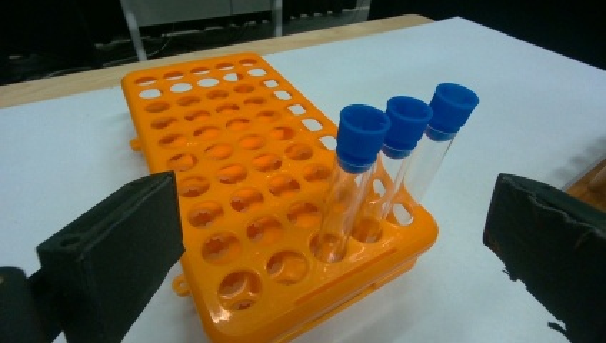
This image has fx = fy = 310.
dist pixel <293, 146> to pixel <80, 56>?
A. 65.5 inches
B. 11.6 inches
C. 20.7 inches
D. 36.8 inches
A. 65.5 inches
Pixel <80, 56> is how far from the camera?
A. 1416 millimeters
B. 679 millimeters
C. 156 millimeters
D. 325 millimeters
A. 1416 millimeters
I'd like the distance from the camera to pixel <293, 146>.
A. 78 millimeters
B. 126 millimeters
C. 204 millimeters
C. 204 millimeters
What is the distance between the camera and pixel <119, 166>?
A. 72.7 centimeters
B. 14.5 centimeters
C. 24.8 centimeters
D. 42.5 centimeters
C. 24.8 centimeters
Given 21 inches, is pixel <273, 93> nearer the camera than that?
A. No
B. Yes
B. Yes
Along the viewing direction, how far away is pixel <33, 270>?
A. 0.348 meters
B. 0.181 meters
B. 0.181 meters
